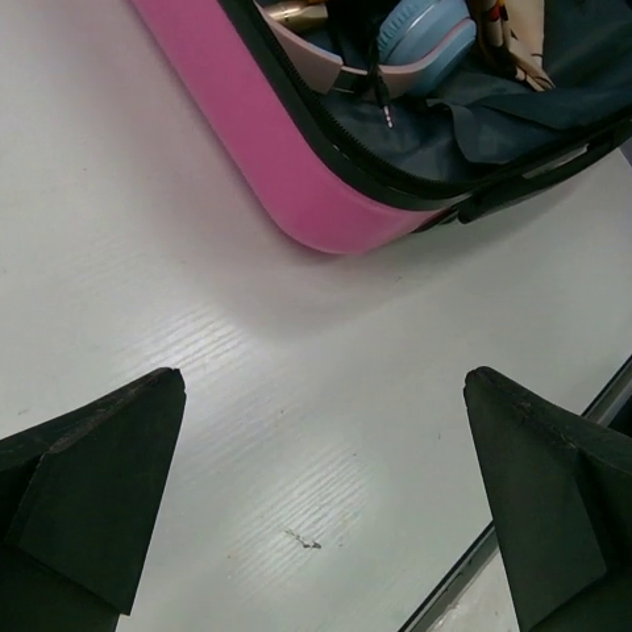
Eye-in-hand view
The left/right gap between the gripper fingers and the pink shell at 275,145 measures 3 cm to the left.
From the viewpoint of this photo, the pink shell at 275,145 is 27 cm away.
